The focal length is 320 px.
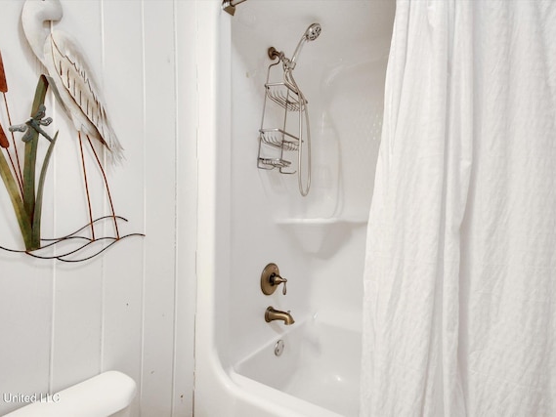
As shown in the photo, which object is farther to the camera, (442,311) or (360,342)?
(360,342)

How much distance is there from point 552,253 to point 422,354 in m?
0.33

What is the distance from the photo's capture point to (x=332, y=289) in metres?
1.78

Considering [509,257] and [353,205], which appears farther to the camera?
[353,205]

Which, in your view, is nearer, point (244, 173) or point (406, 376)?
point (406, 376)

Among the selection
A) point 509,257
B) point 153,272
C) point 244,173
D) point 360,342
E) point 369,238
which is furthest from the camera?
point 360,342

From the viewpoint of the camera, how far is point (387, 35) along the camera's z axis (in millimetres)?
1553

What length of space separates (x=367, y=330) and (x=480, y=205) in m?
0.40

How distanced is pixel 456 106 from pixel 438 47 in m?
0.14

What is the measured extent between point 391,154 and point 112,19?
807mm

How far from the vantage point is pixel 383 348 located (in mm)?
742

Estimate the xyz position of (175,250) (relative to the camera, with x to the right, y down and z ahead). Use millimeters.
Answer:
(-327, 134, 1025)

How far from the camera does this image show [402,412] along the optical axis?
0.71 metres

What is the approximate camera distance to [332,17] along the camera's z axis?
1398mm

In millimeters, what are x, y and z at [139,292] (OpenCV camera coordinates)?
(-397, 241, 922)

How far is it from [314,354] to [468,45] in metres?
1.47

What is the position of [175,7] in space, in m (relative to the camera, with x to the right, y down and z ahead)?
(-0.32, -0.64, 1.02)

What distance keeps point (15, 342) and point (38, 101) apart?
0.52 m

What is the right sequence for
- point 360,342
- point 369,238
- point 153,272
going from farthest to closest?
point 360,342, point 153,272, point 369,238

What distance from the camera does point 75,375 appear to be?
0.78m

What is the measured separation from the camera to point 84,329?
0.80 m

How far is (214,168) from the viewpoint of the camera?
104cm

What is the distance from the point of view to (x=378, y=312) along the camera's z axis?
2.50ft
